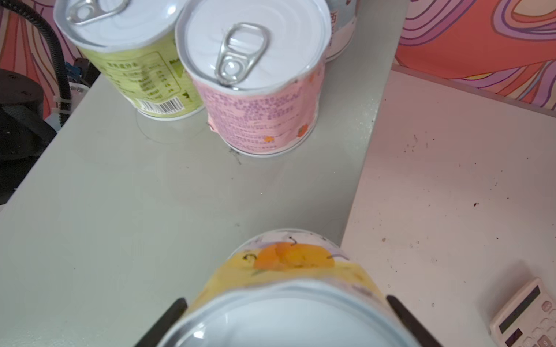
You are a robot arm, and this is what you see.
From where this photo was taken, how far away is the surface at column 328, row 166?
0.158 metres
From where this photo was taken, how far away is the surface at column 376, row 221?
0.488 metres
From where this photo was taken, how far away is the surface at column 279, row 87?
0.105 metres
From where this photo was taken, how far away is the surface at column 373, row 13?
0.198 metres
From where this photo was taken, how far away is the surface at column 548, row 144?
0.518 metres
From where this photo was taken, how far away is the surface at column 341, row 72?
0.182 metres
